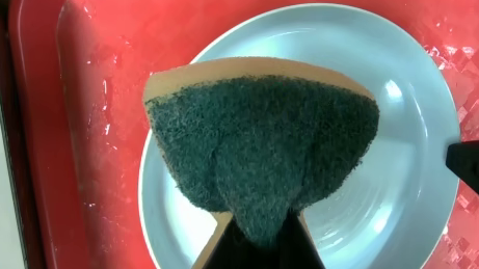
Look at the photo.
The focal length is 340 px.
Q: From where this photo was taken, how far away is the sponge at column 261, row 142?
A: 7.8 cm
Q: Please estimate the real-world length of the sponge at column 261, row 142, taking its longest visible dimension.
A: 5.2 cm
